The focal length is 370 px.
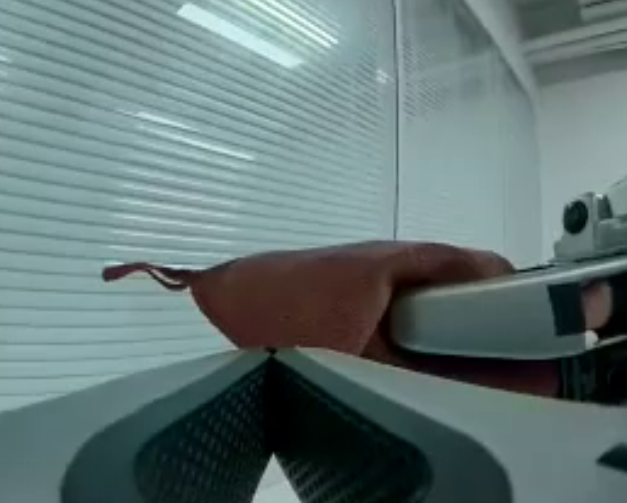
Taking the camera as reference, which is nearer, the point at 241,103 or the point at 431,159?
the point at 241,103

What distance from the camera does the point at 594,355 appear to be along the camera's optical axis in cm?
13.9

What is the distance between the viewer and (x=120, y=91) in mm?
448

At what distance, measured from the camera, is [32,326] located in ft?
1.304

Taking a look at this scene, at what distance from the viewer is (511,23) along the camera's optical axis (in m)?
2.157

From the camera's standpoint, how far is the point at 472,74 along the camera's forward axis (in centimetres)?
146.0

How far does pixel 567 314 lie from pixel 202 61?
23.61 inches

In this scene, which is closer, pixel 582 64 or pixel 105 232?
pixel 105 232

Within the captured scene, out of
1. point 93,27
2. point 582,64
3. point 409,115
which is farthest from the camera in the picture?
point 582,64

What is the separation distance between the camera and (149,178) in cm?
49.8

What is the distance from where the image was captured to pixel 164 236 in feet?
1.714

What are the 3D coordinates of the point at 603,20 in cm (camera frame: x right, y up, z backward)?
(212.6, 151.3, -193.0)

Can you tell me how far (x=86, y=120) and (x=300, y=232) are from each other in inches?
17.14

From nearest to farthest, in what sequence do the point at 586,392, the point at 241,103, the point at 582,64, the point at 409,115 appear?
1. the point at 586,392
2. the point at 241,103
3. the point at 409,115
4. the point at 582,64

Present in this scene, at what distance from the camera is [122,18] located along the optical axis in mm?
430

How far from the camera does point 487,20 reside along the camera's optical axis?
1651 millimetres

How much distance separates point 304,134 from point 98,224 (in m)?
0.436

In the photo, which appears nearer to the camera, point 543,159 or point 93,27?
point 93,27

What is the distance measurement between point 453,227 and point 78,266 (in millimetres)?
1156

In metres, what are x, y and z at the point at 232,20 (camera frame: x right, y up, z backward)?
(-0.145, 0.416, -0.568)

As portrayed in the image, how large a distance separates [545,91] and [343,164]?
2.781 meters

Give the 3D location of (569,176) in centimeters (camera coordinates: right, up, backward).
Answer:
(196.5, 49.7, -249.3)

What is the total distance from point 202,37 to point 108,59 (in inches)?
6.98
